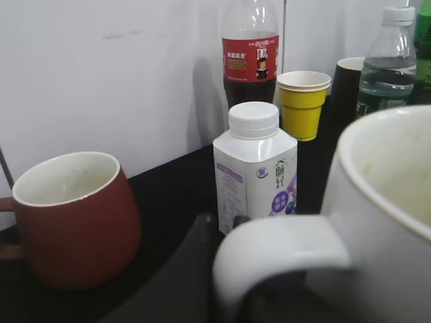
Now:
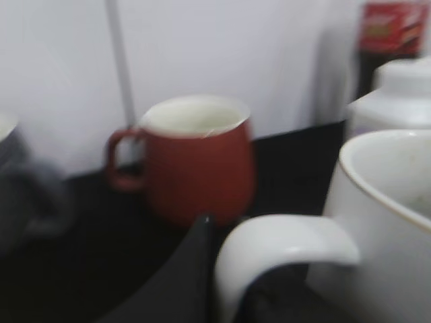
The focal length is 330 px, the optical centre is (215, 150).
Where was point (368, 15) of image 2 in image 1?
[227, 50]
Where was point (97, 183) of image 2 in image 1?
out of view
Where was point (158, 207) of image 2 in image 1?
[42, 274]
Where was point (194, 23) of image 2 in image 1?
[63, 72]
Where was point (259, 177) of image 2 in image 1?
[152, 211]
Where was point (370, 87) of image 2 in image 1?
hidden
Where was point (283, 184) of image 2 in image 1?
[174, 214]
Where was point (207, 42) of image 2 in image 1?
[80, 88]
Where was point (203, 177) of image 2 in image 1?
[80, 239]
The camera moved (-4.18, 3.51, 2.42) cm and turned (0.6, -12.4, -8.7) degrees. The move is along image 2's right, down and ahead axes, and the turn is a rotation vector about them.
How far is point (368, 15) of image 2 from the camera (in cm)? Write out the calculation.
Same point in image 1: (227, 50)
Lens distortion: small
Without the rotation = (227, 50) rotated by (-0.6, 12.4, 8.7) degrees = (315, 59)
Shift in x = 315 - 368 = -53 px
Pixels from centre = 315 - 215 = 100 px
Depth = (focal length × move right - pixels from centre × move ahead) / shift = (330 × (-4.18) - 100 × 2.42) / (-53) = (-1379.4 - 242) / (-53) = -1621.4 / (-53) = 30.6 cm
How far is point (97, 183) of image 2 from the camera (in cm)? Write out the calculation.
Same point in image 1: out of view, so can't triangulate
Depth ≈ 30.9 cm
